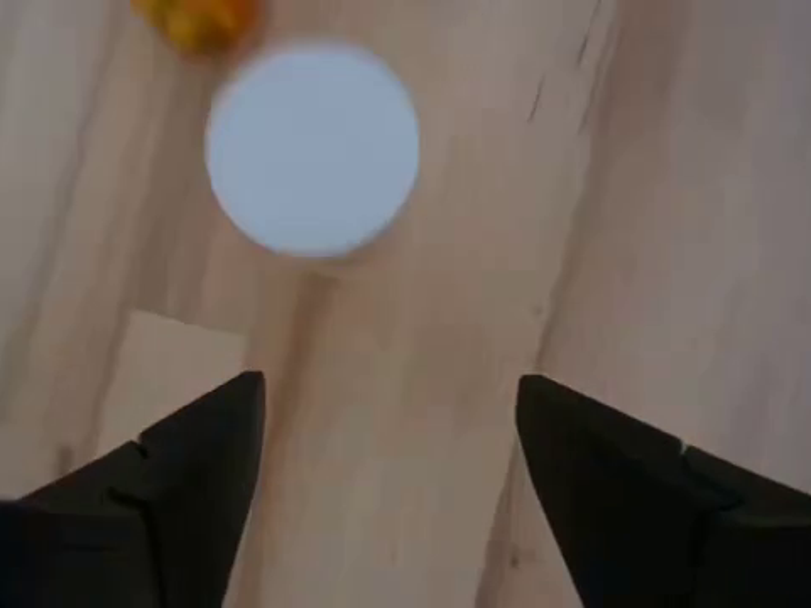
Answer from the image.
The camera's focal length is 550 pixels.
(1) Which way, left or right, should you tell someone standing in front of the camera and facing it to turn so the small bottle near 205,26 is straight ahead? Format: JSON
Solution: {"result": "right"}
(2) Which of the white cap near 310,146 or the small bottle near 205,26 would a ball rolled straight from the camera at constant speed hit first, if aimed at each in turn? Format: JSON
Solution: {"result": "the white cap"}
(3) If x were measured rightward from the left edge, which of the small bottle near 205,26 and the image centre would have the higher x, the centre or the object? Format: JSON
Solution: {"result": "the centre"}
